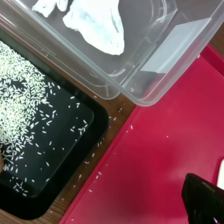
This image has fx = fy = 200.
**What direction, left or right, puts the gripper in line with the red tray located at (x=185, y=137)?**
Right, as far as I can tell.

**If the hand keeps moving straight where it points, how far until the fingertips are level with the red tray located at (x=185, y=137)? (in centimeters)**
22.5 centimeters ahead.

